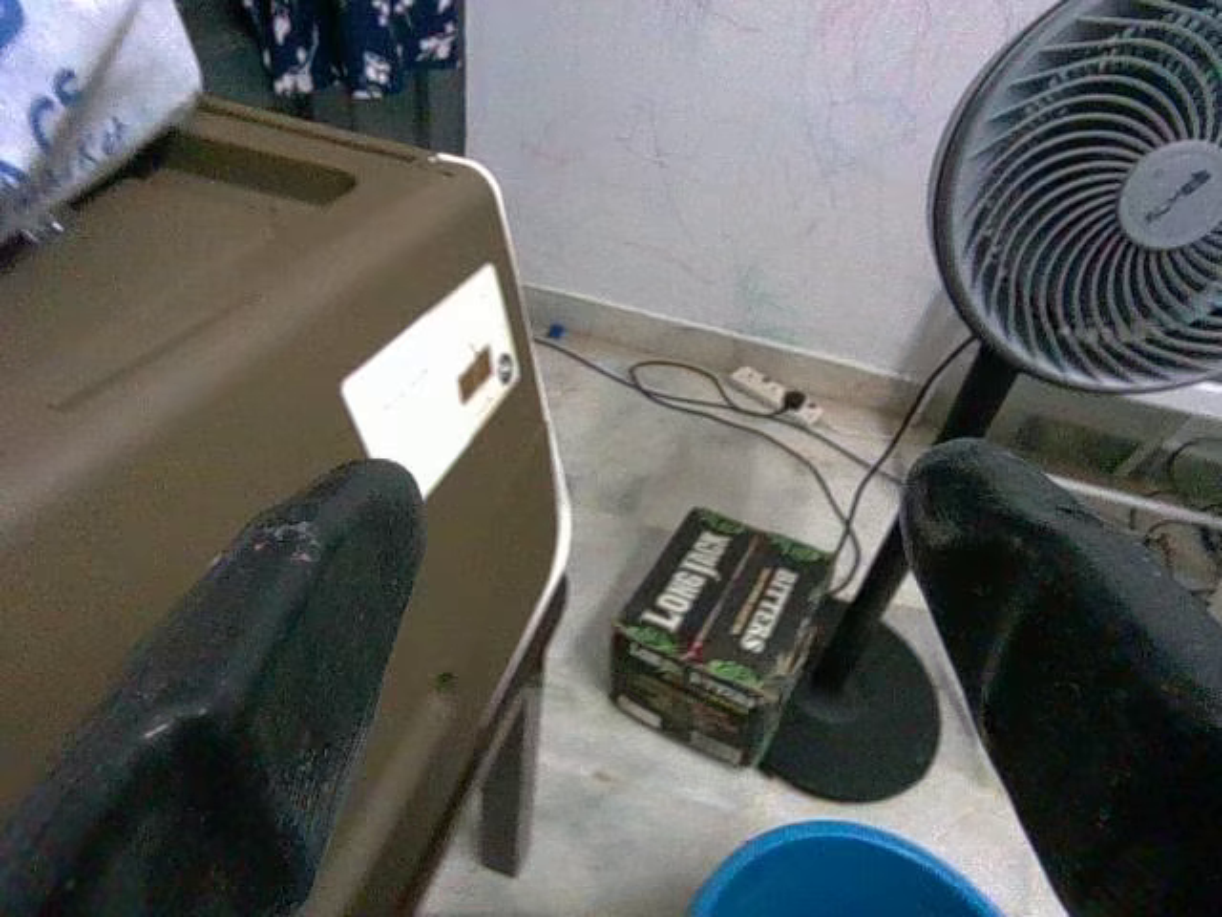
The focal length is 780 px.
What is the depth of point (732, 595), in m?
0.87
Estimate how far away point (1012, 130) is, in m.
0.47
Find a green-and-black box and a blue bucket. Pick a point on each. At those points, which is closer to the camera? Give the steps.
Green-and-black box: pixel (718, 629), depth ≈ 84.0 cm
Blue bucket: pixel (783, 868), depth ≈ 60.3 cm
Depths: 60.3 < 84.0
Closer to the camera: blue bucket
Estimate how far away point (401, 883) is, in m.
0.27
